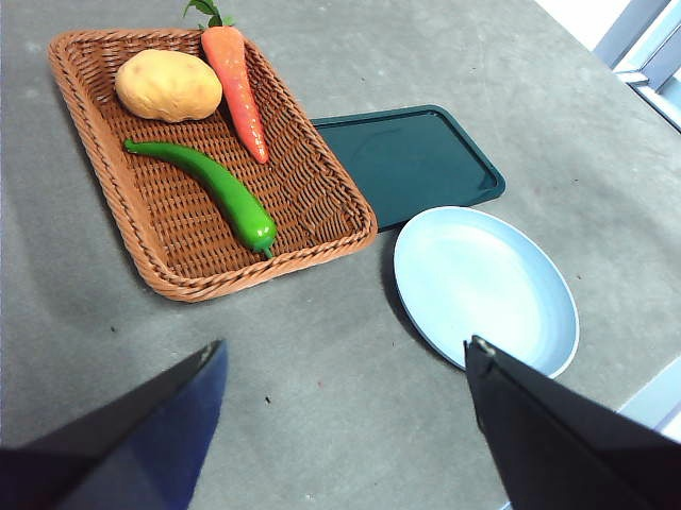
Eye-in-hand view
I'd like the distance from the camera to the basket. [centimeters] 31.8
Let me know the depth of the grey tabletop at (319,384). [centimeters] 37.6
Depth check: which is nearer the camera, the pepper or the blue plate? pepper
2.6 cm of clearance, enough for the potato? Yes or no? no
